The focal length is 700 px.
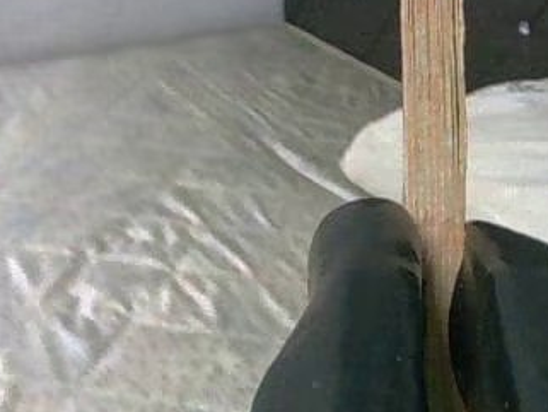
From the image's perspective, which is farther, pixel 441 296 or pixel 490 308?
pixel 441 296

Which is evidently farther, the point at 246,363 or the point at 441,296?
the point at 246,363

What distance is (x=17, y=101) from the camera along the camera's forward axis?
46.95 inches

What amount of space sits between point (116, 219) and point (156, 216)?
0.046 metres

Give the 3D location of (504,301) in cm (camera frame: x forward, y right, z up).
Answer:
(7.0, 2.4, -1.0)

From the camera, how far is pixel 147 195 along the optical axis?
934mm

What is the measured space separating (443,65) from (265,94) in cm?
112.9

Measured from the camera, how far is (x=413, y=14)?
104 millimetres

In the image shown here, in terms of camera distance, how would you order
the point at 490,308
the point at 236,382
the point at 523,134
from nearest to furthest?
1. the point at 490,308
2. the point at 236,382
3. the point at 523,134

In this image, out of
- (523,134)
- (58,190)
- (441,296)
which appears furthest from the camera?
(58,190)

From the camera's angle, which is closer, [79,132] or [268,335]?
[268,335]

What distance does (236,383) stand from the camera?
0.644 metres

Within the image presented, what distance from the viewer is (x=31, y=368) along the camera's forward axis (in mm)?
671

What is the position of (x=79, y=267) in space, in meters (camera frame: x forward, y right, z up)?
(0.802, -0.208, -0.067)

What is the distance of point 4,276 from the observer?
0.793 meters

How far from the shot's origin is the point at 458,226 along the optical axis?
0.310ft

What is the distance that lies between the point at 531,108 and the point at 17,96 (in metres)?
0.836

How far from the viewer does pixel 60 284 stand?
2.555 feet

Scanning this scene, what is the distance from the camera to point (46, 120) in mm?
1132

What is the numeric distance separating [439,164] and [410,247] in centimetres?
1.8

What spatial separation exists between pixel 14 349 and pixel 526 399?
27.36 inches

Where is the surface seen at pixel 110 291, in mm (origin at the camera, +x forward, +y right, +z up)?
(764, -167, -89)

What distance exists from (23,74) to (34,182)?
40.2 cm
